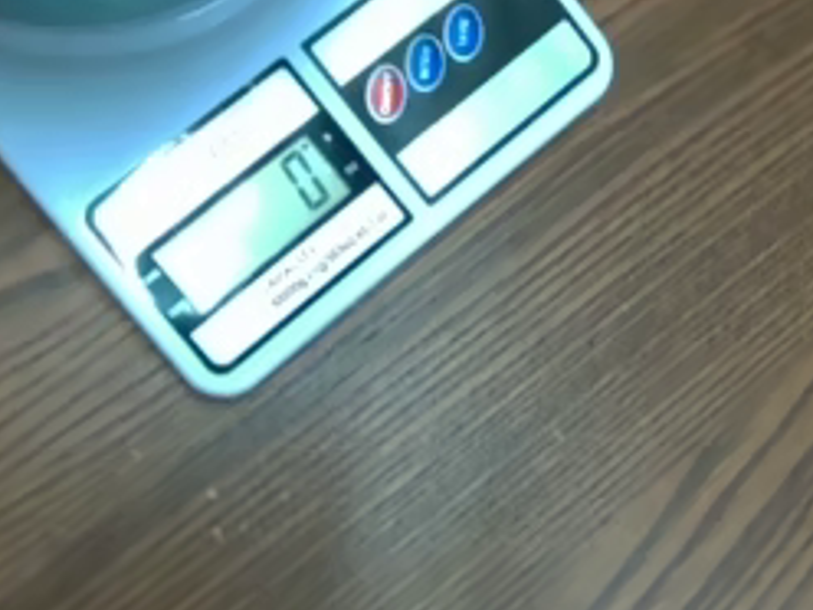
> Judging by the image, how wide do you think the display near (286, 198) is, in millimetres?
about 21 millimetres
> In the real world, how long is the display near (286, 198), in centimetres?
about 5.2 centimetres
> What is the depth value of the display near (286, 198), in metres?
about 0.283 metres
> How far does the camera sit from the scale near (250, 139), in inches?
about 11.1 inches
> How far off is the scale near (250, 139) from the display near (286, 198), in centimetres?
about 1.8 centimetres
